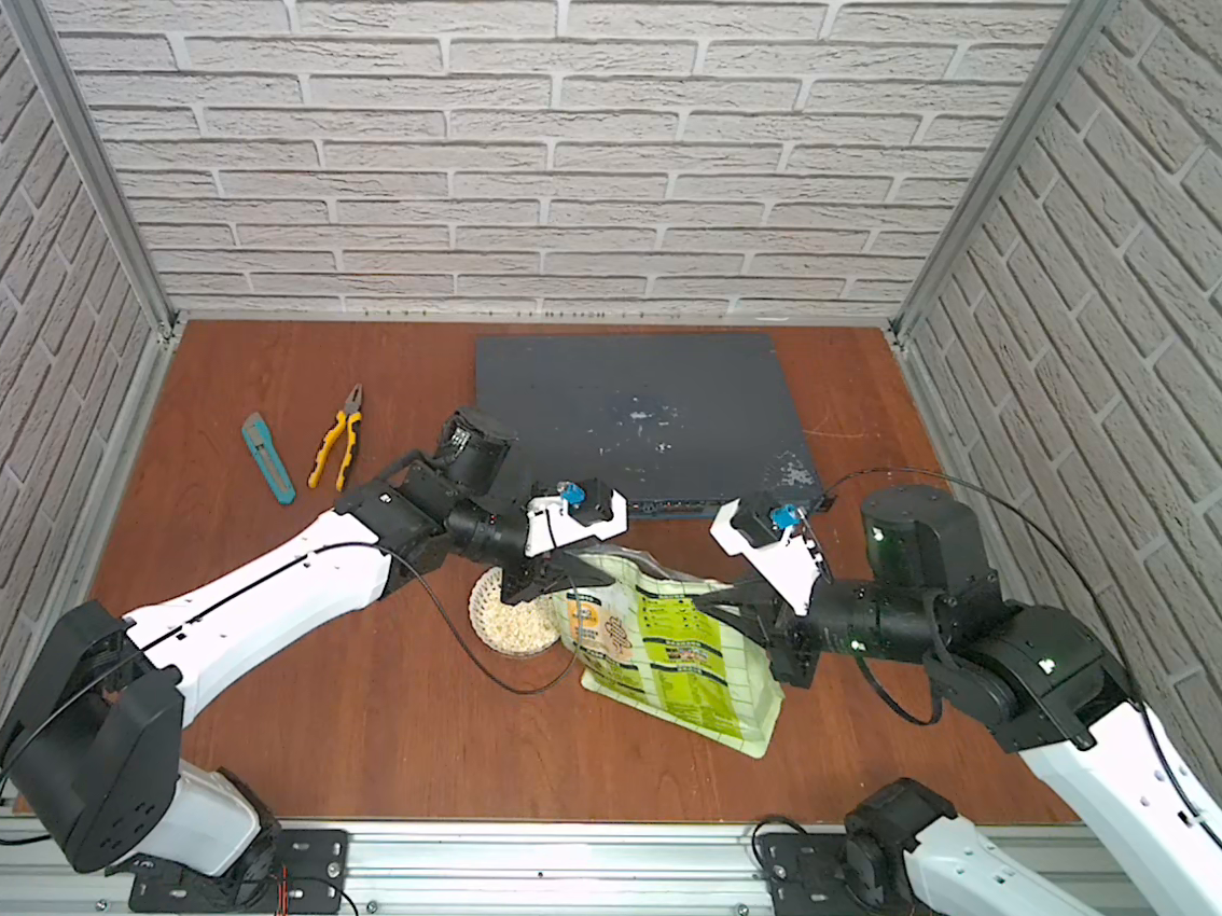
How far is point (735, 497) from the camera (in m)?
0.605
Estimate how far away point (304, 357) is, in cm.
118.9
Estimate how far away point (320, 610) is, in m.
0.541
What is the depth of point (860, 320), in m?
1.268
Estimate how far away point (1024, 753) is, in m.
0.478
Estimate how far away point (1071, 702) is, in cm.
45.9
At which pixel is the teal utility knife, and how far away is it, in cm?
(255, 429), 108.4 cm
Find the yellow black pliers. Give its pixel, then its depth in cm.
(348, 417), 109.2 cm
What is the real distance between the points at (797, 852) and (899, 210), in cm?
84.0
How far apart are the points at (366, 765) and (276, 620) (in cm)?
40.8
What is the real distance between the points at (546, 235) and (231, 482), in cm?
56.6
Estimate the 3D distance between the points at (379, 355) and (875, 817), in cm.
83.9
